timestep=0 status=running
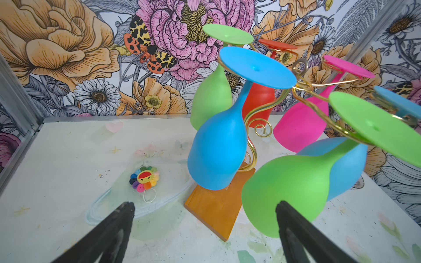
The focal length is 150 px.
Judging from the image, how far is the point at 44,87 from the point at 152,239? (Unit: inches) 19.5 inches.
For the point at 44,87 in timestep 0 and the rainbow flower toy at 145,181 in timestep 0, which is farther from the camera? The point at 44,87 in timestep 0.
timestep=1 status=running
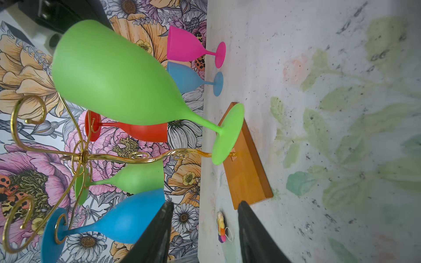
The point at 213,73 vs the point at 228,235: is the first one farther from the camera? Yes.
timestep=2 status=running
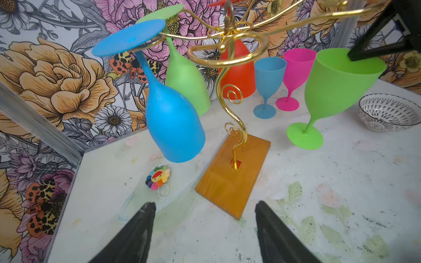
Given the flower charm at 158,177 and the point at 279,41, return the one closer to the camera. The flower charm at 158,177.
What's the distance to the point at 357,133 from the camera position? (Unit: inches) 16.0 inches.
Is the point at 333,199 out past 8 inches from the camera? Yes.
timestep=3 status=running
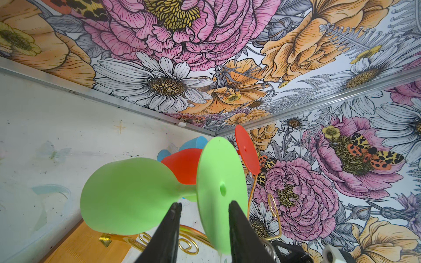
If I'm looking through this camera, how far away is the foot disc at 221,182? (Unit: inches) 4.3 inches.
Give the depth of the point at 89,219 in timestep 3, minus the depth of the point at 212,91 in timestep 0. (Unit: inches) -3.9 inches.
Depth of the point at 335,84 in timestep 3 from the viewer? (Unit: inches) 23.8 inches.
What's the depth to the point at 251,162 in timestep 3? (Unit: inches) 8.5 inches.
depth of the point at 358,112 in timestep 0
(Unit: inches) 4.7 inches.
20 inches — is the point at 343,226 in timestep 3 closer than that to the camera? No.
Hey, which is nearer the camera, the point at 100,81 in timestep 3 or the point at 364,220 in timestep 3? The point at 100,81 in timestep 3.
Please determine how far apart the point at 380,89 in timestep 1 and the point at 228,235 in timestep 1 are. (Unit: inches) 16.6 inches.
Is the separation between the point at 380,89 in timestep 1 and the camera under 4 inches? No.
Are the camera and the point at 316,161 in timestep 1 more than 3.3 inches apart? Yes.
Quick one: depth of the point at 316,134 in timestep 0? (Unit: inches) 11.5 inches.
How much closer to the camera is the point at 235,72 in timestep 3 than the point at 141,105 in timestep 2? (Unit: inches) 5.5 inches.
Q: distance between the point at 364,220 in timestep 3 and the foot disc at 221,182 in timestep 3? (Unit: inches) 32.5 inches.
